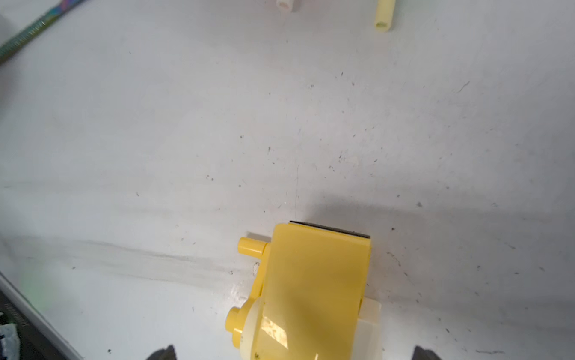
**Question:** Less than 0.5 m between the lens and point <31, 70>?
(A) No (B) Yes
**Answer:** (B) Yes

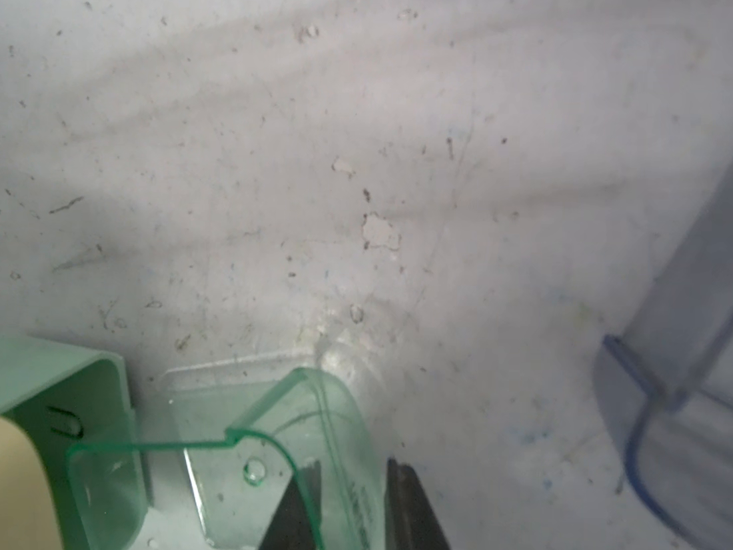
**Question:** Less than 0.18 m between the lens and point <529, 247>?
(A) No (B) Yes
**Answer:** (B) Yes

